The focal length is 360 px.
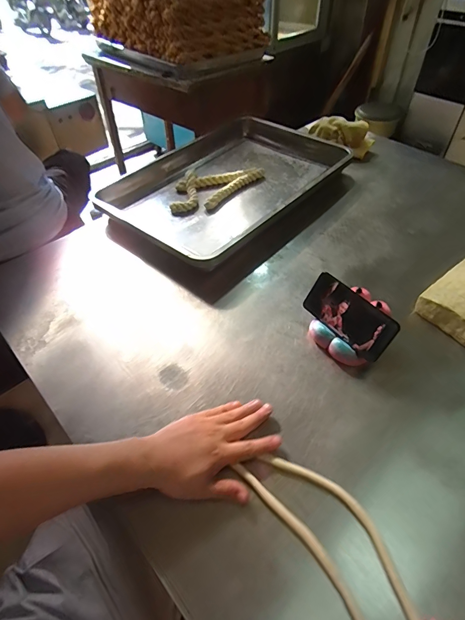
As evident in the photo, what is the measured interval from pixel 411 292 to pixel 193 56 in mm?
993

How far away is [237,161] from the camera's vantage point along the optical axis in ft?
3.670

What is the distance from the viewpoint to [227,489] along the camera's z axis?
1.490 ft

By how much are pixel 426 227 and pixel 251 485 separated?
2.330ft

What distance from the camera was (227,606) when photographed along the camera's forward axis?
391 mm

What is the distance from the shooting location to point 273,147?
1145 millimetres

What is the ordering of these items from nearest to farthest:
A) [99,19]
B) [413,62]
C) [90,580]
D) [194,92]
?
1. [90,580]
2. [194,92]
3. [99,19]
4. [413,62]

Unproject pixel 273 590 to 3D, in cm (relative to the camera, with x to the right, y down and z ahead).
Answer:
(4.5, 30.7, 39.7)

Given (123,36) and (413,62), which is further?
(413,62)

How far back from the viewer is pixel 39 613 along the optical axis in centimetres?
43.6

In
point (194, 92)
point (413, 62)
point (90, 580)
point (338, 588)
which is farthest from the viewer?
point (413, 62)

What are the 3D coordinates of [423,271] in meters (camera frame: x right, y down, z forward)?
(0.394, -0.081, 0.750)

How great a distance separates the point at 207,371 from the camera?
23.28 inches

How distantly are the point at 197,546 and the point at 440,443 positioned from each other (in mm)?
362

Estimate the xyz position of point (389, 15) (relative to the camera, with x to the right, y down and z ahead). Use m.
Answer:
(0.931, -1.745, 2.150)

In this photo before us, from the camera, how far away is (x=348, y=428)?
533 millimetres

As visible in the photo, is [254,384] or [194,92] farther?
[194,92]

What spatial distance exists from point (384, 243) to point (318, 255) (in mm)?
159

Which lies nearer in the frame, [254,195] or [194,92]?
[254,195]

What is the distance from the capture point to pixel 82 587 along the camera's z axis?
1.519ft

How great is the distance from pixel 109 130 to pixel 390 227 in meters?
1.838

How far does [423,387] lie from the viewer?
1.867 ft

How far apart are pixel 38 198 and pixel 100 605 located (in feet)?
2.975
